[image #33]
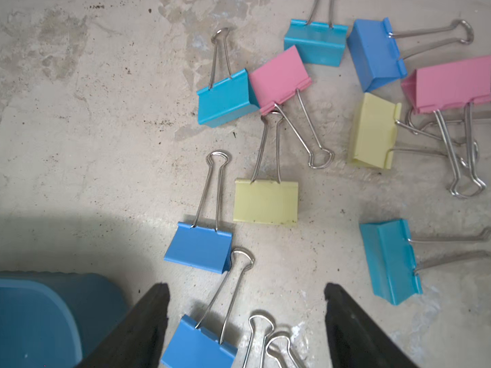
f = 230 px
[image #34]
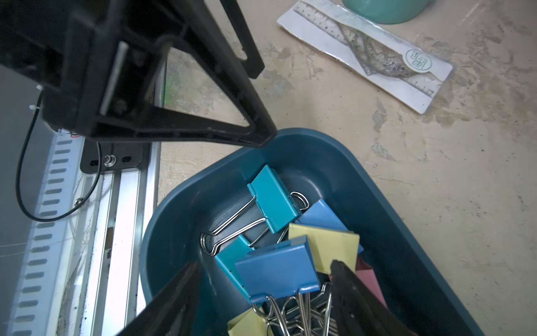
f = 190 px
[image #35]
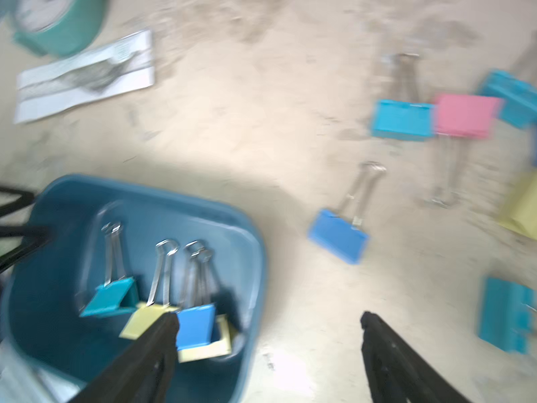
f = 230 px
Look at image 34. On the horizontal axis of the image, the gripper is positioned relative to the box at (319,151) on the left.
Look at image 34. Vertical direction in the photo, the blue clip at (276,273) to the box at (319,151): up.
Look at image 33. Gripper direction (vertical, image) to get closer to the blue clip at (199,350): down.
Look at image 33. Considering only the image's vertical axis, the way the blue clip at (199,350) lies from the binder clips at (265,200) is down.
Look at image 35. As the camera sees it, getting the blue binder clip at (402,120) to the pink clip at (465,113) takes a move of 57 millimetres to the right, 5 millimetres up and 4 millimetres back.
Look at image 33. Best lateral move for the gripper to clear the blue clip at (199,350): right.
